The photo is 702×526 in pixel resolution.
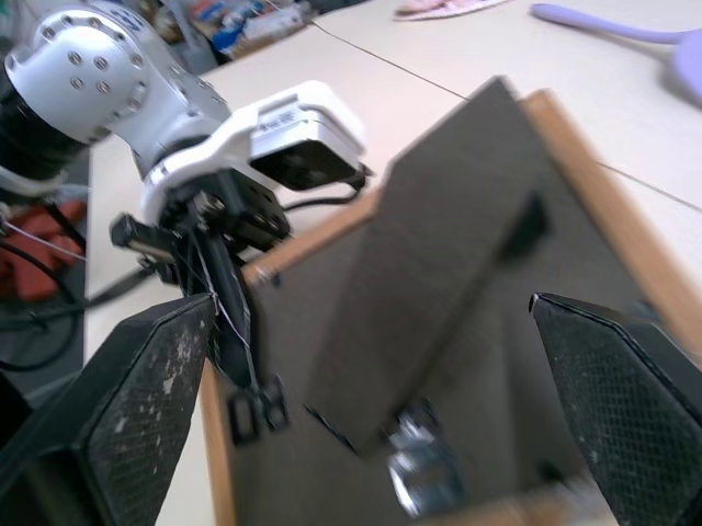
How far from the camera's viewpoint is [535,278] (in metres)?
0.129

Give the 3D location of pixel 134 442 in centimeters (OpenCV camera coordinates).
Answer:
(-3.1, 2.6, 6.3)

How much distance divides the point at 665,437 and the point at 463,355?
0.232 feet

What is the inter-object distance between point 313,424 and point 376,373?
1.19 inches

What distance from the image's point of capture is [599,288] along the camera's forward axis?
122mm

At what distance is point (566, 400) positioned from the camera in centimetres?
8.9

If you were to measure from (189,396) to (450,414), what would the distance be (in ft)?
0.254

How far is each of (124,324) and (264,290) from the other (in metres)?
0.099

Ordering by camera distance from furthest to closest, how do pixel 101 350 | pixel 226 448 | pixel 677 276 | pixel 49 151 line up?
1. pixel 49 151
2. pixel 226 448
3. pixel 677 276
4. pixel 101 350

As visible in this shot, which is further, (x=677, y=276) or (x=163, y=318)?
(x=677, y=276)

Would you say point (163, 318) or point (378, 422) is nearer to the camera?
point (163, 318)

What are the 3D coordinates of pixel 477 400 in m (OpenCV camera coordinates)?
(0.038, 0.040, 0.125)

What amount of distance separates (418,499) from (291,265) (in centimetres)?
9.6

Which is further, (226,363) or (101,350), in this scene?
(226,363)

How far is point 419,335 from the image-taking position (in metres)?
0.134

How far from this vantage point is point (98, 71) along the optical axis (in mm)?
200

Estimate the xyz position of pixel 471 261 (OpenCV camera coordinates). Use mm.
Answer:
(39, 0, 133)

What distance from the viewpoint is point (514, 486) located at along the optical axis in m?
0.113

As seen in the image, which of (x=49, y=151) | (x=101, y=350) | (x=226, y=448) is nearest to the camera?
(x=101, y=350)

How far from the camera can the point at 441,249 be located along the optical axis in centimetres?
13.7

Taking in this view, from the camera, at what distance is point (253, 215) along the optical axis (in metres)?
0.194

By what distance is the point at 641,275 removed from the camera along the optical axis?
11.9 cm
